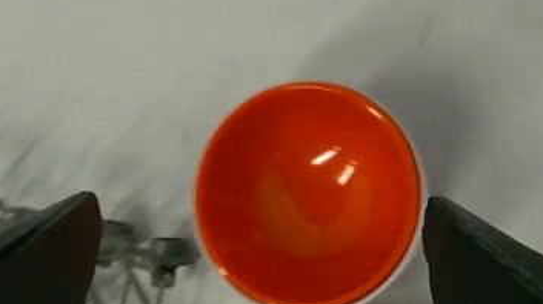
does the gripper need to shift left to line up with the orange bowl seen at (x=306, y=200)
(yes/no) no
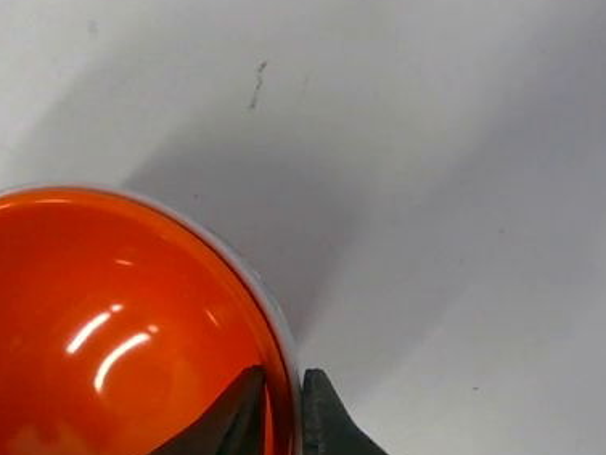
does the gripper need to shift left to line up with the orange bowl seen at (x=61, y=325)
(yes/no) yes
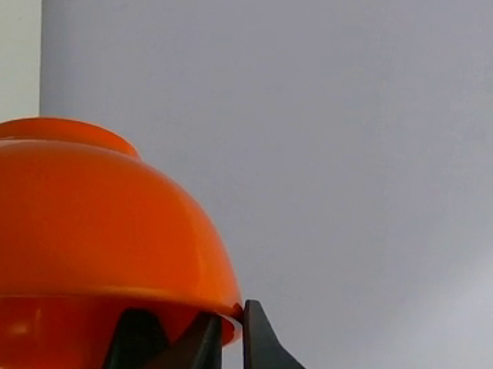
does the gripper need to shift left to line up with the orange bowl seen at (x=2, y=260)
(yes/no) yes
